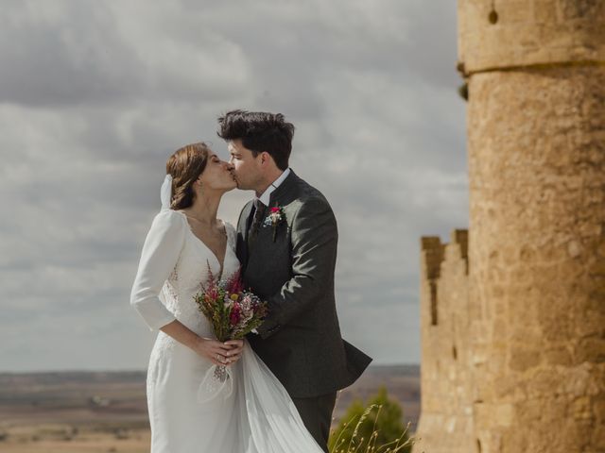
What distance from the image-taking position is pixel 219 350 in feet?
27.0

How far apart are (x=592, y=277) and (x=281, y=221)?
9.07 feet

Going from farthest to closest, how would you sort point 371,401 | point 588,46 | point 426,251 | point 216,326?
point 371,401
point 426,251
point 588,46
point 216,326

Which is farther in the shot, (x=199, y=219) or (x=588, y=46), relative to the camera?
(x=588, y=46)

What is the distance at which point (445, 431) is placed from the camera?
2464cm

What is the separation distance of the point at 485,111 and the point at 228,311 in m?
3.20

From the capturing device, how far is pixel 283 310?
8.16 m

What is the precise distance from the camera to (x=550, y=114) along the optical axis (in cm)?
1034

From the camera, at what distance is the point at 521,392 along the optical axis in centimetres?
1047

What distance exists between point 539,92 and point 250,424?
328 cm

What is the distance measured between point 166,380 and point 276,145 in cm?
140

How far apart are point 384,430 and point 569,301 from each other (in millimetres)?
28473

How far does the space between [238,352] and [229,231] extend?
31.3 inches

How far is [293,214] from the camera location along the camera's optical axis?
8.38 m

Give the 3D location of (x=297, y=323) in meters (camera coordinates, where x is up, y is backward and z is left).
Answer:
(-0.51, -8.36, 0.03)

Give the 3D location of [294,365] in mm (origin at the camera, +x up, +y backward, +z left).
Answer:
(-740, -8398, 43)

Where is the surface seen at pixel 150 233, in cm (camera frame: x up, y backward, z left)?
(-4, -832, 80)

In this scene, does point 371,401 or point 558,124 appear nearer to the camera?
point 558,124

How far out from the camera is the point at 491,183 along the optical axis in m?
10.6

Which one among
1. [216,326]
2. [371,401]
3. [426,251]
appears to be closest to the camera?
[216,326]

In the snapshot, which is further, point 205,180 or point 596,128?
point 596,128

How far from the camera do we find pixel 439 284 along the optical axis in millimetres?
25344

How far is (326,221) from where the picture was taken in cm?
835
